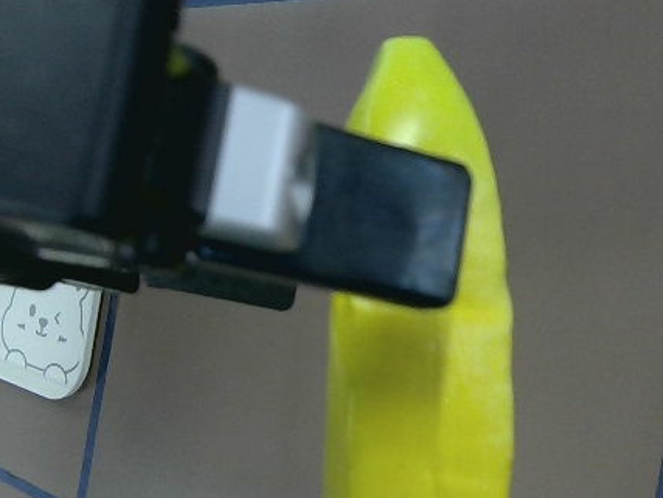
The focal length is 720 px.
What depth would a depth sensor at the camera report for the surface at 379,72 in cm? Format: JSON
=> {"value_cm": 13.0}
How far does the camera sit from the surface at 140,256 in cm? Format: JSON
=> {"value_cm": 8.1}
If I drew a straight line from the surface at 615,213 to the surface at 190,140, how long would it be in cm? Format: JSON
=> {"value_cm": 31.4}
Work out whether the surface at 148,67 or the surface at 511,70 is the more distant one. Format: JSON
=> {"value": "surface at 511,70"}
